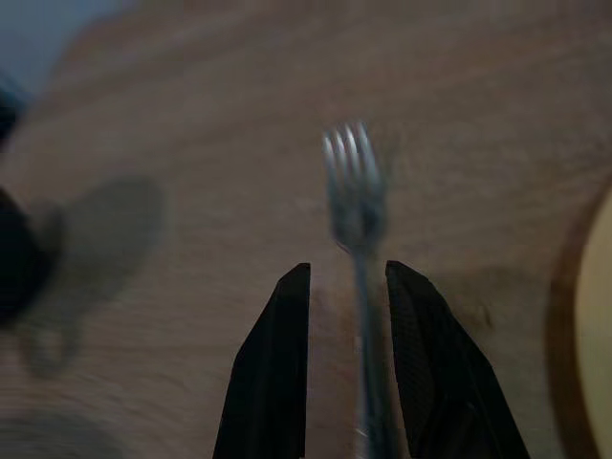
Of the two, the surface at (x=59, y=385) and the surface at (x=413, y=365), the farther is the surface at (x=59, y=385).
As for the surface at (x=467, y=252) and the surface at (x=114, y=398), the farther away is the surface at (x=114, y=398).
Of the surface at (x=479, y=388) and the surface at (x=459, y=76), the one with the larger depth is the surface at (x=459, y=76).
